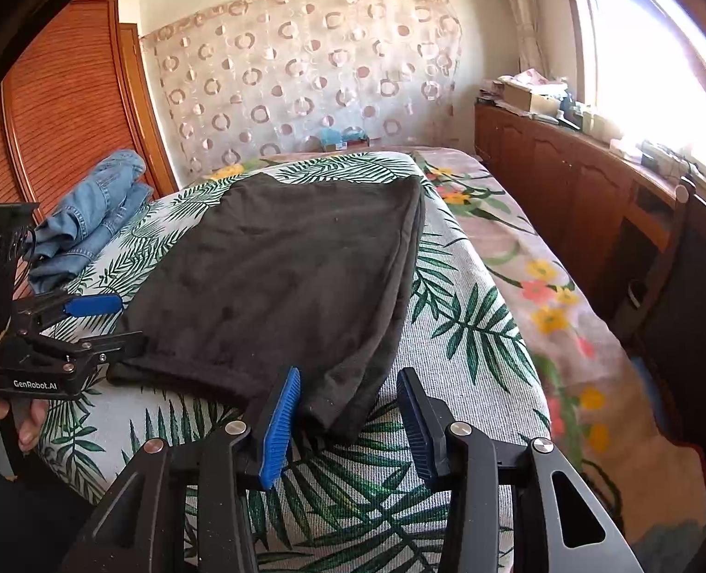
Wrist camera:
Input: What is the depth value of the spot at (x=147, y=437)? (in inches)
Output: 4.5 inches.
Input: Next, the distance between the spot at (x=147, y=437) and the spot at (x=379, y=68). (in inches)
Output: 85.5 inches.
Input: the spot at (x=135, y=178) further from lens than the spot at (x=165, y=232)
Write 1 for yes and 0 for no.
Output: 1
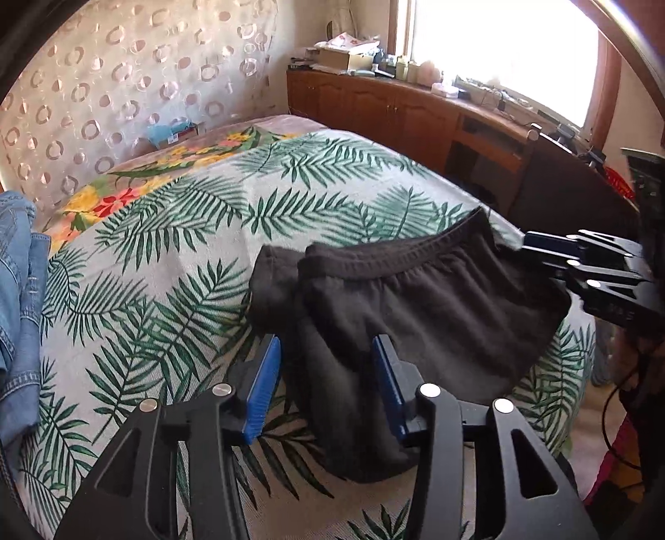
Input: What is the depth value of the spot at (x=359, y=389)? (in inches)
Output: 4.5 inches.
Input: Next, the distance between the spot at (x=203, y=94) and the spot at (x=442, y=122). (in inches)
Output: 62.3 inches.
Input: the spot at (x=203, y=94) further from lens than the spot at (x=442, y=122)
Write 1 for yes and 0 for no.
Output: 1
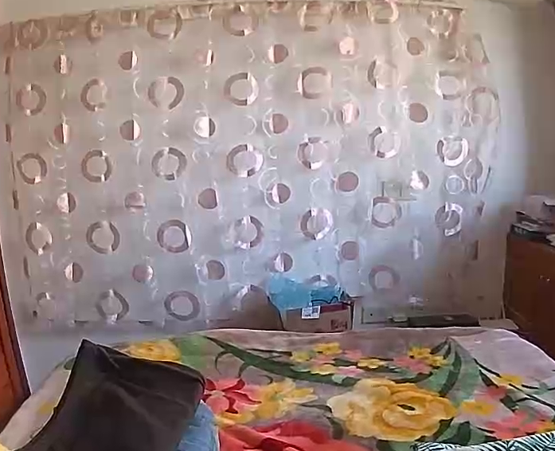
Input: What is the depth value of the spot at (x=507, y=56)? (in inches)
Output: 83.9 inches.
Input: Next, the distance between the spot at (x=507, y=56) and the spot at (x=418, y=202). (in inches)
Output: 35.0 inches.
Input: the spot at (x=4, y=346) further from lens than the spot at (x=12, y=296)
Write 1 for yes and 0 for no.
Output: 0
